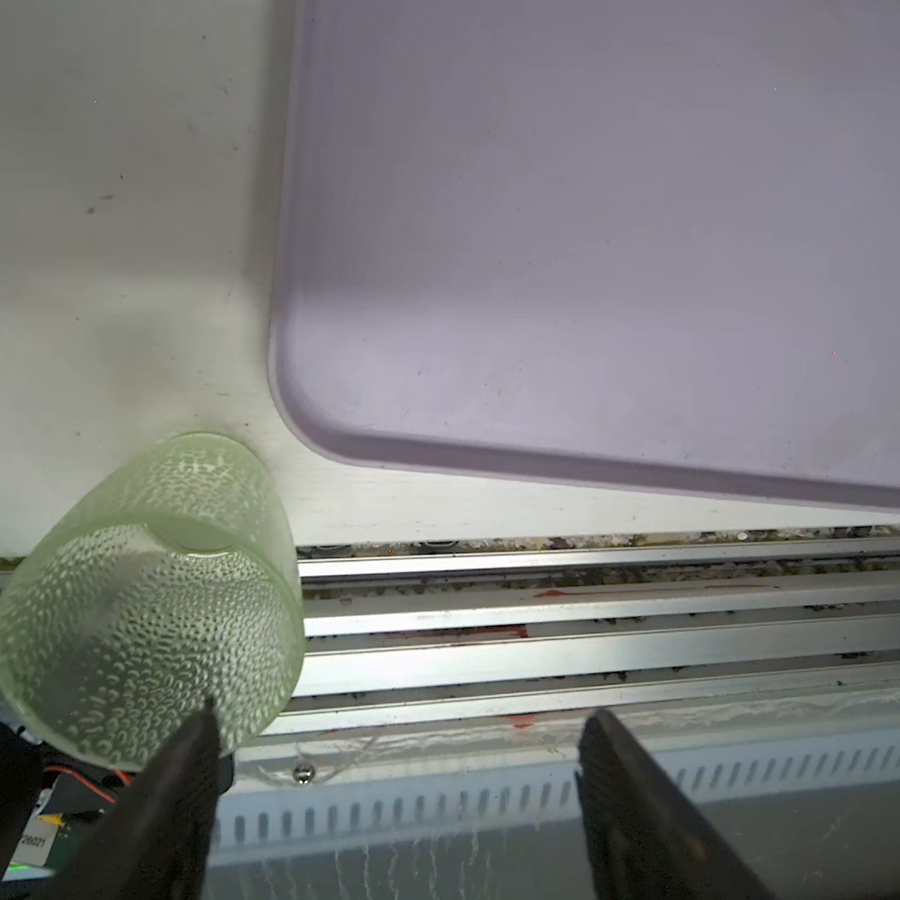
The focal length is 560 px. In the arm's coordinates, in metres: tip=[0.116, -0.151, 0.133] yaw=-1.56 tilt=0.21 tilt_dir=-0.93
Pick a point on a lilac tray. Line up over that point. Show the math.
Lilac tray: pixel (733, 216)
Where the gripper would land: (336, 460)
Offset right in the image: about 0.148 m
Offset up in the image: about 0.076 m
Image right, in the arm's axes = (cos(yaw), sin(yaw)) = (cos(-1.56), sin(-1.56)) = (0.011, -1.000)
Image up, in the arm's axes = (-sin(yaw), cos(yaw)) = (1.000, 0.011)
Move = offset right * image right + offset up * image up = 0.148 * (0.011, -1.000) + 0.076 * (1.000, 0.011) = (0.078, -0.147) m
Target = tip + move = (0.116, -0.151) + (0.078, -0.147) = (0.194, -0.298) m
Distance to move = sqrt(0.078^2 + (-0.147)^2) = 0.166 m
Lined up before the move (within 0.02 m)? 0.166 >= 0.02, so no
